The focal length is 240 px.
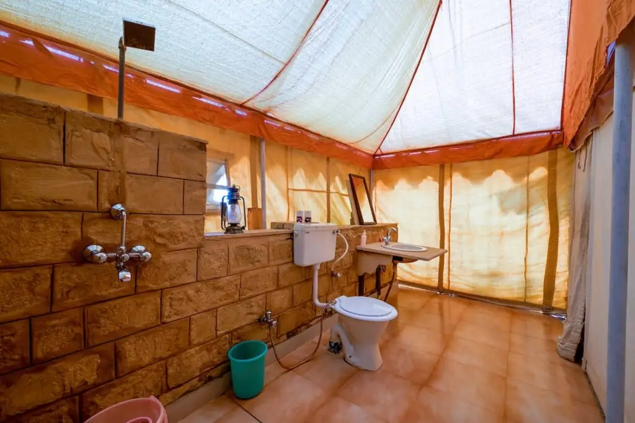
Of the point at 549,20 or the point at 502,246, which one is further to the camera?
the point at 502,246

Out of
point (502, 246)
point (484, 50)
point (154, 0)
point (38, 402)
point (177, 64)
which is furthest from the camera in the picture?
point (502, 246)

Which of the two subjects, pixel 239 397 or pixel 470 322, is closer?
pixel 239 397

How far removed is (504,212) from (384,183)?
1.55 metres

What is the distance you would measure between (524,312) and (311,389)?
271 centimetres

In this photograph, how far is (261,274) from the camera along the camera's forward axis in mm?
1704

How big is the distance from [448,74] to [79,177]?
2.96 m

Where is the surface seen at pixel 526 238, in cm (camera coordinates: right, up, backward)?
(243, -31, -282)

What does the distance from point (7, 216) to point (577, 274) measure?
10.8 feet

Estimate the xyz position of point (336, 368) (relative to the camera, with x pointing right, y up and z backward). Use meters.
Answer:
(0.14, -1.14, -1.77)

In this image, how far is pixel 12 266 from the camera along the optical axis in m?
0.87

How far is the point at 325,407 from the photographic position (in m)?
1.40

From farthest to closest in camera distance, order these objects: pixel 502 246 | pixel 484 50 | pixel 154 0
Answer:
pixel 502 246
pixel 484 50
pixel 154 0

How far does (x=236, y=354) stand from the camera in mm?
1546

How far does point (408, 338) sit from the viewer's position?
2176 millimetres

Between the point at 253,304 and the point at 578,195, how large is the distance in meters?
2.78

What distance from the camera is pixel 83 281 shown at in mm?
1002

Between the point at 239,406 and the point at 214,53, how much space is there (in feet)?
7.14

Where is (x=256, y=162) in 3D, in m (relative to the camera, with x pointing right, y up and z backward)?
(-0.59, 0.47, -2.33)

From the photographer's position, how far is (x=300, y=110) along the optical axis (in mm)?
2328

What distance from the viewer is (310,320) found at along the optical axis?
2148mm

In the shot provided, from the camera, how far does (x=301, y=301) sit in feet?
6.68

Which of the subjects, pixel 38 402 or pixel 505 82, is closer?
pixel 38 402
